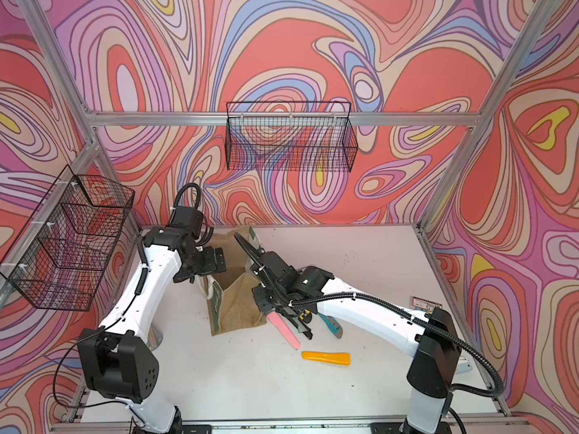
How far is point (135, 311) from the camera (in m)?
0.47
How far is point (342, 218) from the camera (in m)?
1.25
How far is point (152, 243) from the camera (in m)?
0.56
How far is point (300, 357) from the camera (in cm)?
88.8
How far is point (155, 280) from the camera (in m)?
0.51
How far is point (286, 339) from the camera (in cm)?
92.7
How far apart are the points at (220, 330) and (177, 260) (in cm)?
40.8
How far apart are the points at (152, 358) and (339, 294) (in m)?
0.33
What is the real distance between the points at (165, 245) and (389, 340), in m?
0.43
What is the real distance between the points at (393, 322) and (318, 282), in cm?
14.9
